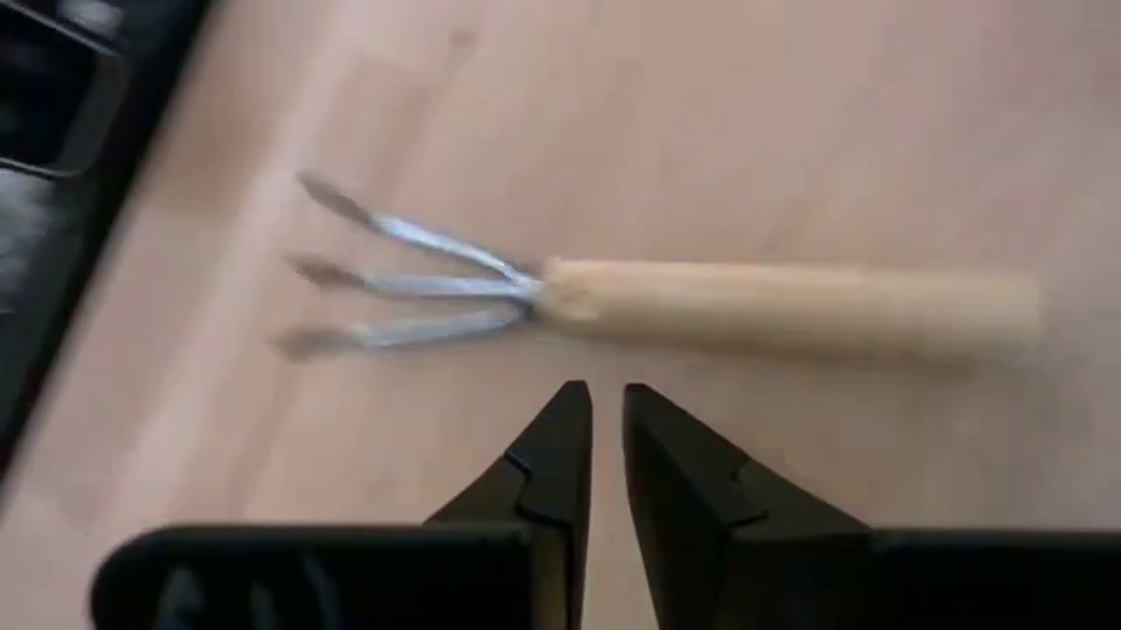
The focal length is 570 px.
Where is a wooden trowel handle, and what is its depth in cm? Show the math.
Location: (853, 312)
Endpoints: (787, 348), (791, 268)
Apparent size = sqrt((791 - 787)^2 + (348 - 268)^2) = 80 px
True size ≈ 1.7 cm
Distance from the camera = focal length * true size / apparent size = 570 * 1.7 / 80 = 12.1 cm
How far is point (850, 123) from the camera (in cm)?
12.1
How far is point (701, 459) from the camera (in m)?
0.073
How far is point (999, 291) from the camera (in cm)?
10.9
